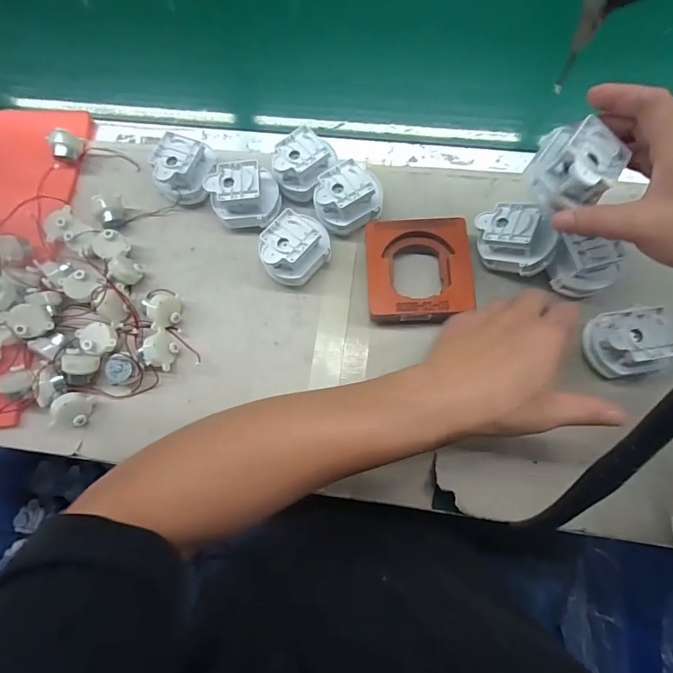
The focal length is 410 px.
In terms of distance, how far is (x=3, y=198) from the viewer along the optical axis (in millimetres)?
490

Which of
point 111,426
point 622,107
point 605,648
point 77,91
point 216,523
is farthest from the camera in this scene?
point 605,648

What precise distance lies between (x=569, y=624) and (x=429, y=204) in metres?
0.817

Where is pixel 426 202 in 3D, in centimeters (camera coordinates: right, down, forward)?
(9.9, -14.8, 44.9)

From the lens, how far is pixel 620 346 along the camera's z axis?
0.345 metres

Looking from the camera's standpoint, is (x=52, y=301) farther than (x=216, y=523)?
Yes

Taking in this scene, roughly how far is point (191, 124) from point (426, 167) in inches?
11.48

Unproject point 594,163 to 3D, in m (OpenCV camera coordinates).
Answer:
(0.184, -0.123, 0.290)

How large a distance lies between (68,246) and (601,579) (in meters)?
0.979

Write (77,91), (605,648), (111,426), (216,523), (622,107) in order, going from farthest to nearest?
(605,648), (77,91), (111,426), (622,107), (216,523)

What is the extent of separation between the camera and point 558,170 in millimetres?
308

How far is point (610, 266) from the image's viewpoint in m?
0.392

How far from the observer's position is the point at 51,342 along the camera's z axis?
1.284ft

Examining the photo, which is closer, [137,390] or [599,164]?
[599,164]

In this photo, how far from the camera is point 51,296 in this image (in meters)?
0.417

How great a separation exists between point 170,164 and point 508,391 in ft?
1.260

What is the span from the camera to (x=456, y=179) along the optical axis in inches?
17.83

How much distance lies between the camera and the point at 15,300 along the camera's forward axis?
0.393 m

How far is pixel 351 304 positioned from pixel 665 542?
339 millimetres

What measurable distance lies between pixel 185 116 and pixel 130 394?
14.05 inches

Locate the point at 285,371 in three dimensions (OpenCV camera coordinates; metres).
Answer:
(-0.051, 0.034, 0.404)

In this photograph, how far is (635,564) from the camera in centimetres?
70.5

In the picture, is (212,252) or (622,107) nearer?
(622,107)
